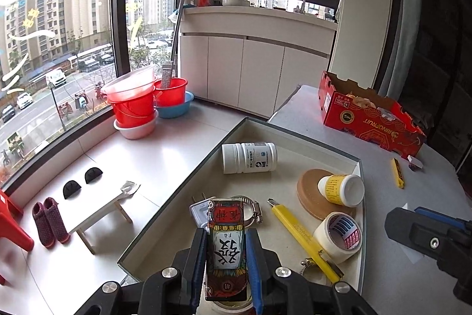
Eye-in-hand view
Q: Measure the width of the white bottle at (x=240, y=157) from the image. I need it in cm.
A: About 4 cm.
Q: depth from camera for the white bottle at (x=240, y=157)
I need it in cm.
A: About 24 cm.
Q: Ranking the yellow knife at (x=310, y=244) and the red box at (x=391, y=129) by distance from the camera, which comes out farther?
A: The red box.
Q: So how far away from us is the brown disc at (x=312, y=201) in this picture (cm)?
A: About 22 cm.
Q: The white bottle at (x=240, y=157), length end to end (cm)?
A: About 7 cm.
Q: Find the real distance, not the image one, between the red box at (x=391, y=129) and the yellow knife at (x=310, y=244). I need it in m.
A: About 0.39 m.
